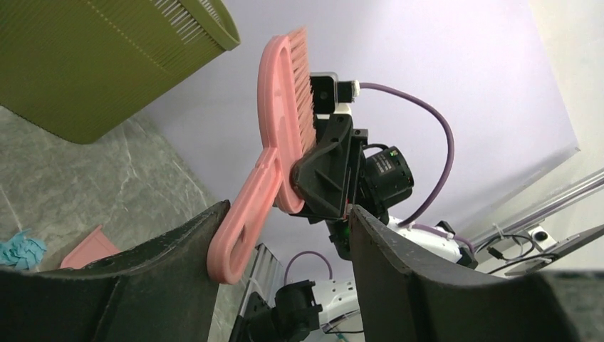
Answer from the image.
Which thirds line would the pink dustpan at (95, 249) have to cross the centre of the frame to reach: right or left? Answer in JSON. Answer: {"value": "right"}
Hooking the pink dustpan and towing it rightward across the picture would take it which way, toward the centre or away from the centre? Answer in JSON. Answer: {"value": "toward the centre"}
